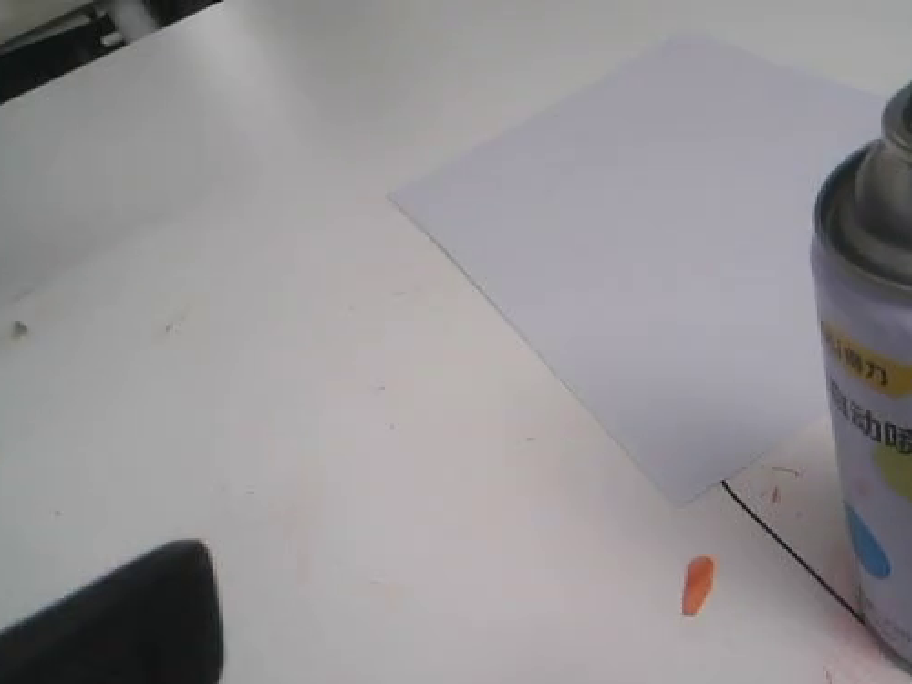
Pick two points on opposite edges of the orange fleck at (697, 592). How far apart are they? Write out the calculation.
True span: about 2.0 cm
Edges: (694, 615), (703, 555)
Span in the image = sqrt((703 - 694)^2 + (615 - 555)^2) = 61 px
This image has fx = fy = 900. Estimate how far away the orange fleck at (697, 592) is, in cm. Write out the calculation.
Depth = focal length * true span / span in the image = 900 * 2.0 / 61 = 29.5 cm
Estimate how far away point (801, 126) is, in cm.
44.6
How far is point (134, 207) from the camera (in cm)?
60.5
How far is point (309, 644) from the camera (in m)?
0.306
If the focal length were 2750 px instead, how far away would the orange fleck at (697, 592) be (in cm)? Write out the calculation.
Depth = focal length * true span / span in the image = 2750 * 2.0 / 61 = 90.2 cm
